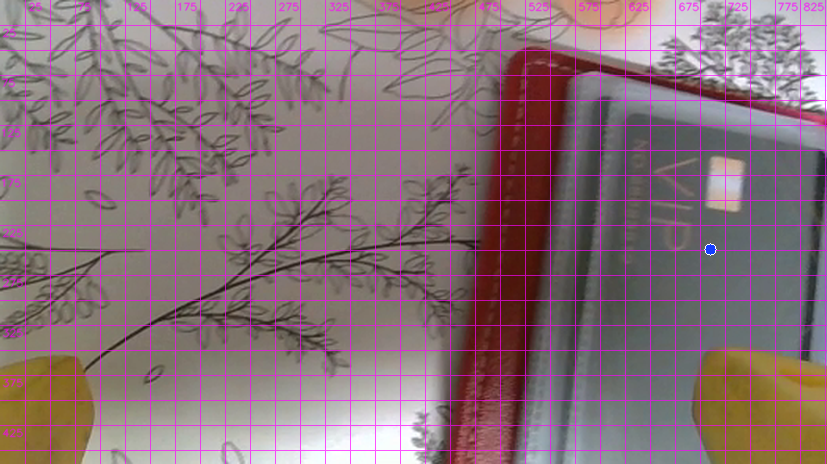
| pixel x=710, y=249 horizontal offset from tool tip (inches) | 3 to the right |
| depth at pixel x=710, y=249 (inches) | 5 |
